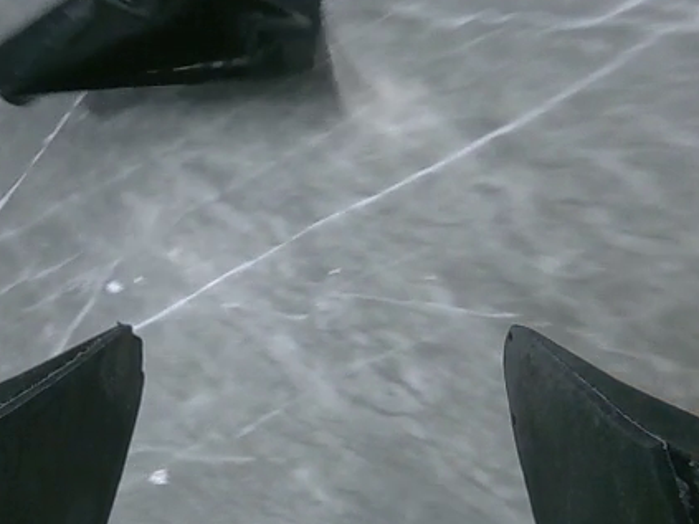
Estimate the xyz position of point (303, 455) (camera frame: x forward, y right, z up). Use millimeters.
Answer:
(338, -24, -101)

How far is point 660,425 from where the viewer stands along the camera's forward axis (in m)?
0.089

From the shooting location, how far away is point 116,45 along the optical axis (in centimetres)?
29.9

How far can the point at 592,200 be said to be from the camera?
31.3 cm

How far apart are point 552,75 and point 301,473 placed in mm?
237

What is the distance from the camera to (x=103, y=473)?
12.5 cm

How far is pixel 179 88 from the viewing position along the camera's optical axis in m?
0.351

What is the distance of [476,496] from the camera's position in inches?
12.70

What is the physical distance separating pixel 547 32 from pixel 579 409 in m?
0.261

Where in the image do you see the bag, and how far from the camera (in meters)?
(159, 19), 0.295 meters

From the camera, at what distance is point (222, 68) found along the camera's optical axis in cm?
33.7

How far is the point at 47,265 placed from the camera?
365 millimetres

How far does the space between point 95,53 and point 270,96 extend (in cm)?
8.8

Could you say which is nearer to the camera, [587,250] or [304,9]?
[587,250]

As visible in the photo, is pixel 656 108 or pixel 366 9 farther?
pixel 366 9

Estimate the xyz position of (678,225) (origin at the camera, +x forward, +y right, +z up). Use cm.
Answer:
(30.6, 15.5, 1.7)

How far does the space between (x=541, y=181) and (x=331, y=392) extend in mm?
149

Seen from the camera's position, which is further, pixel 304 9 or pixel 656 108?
pixel 304 9
